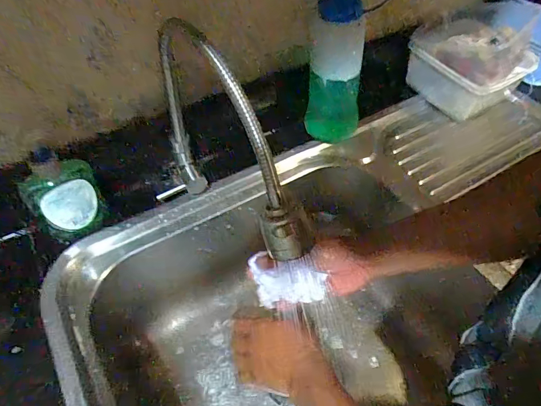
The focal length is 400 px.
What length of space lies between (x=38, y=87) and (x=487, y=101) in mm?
703

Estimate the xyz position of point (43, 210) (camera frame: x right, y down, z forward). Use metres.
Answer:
(-0.270, 0.008, 0.476)

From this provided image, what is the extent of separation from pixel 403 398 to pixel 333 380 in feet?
0.857

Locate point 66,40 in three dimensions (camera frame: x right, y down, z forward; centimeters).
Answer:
(-22.1, -17.6, 43.4)

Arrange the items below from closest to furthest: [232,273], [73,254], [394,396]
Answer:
[73,254] < [394,396] < [232,273]

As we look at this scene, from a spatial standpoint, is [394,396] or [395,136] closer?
[394,396]

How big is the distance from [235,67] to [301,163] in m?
0.184

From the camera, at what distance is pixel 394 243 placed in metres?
0.438

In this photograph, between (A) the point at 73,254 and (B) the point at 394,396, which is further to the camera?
(B) the point at 394,396

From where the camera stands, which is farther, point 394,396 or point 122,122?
point 394,396

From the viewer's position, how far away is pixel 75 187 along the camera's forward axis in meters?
0.477

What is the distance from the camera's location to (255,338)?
1.590 ft

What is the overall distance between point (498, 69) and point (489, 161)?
149mm

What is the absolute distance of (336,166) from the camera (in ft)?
2.093

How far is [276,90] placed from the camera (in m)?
0.689

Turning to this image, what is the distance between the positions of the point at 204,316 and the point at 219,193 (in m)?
0.215

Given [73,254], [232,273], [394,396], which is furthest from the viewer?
[232,273]

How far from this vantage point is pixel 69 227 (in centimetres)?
50.9

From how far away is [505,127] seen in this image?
698 mm

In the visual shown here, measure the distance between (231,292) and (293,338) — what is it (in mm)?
242

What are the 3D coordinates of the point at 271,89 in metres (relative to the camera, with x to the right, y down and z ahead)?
(0.001, -0.195, 0.684)

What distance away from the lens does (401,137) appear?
2.237 feet

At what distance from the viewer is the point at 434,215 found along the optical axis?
426mm
